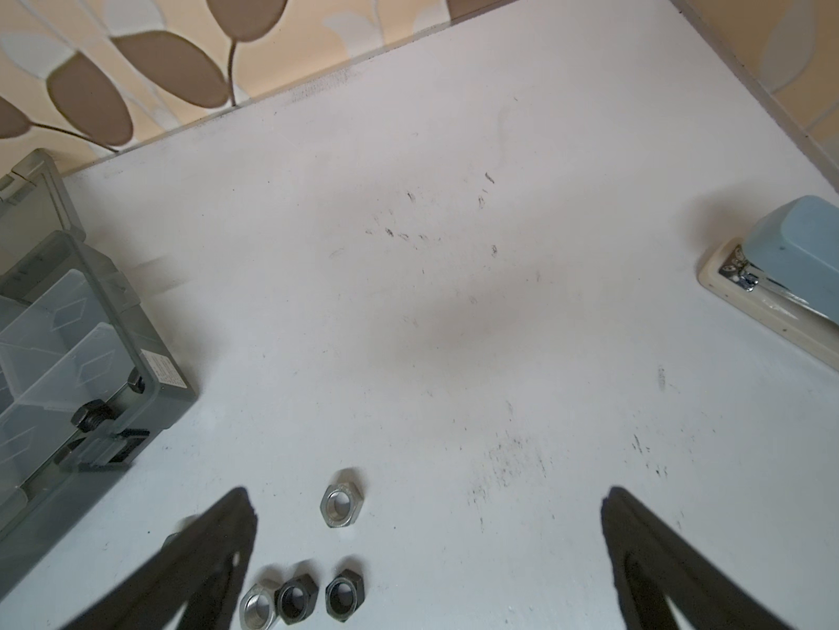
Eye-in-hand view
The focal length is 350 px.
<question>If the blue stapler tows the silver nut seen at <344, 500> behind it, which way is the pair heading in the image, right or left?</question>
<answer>right</answer>
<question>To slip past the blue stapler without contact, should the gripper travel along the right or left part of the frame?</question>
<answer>left</answer>
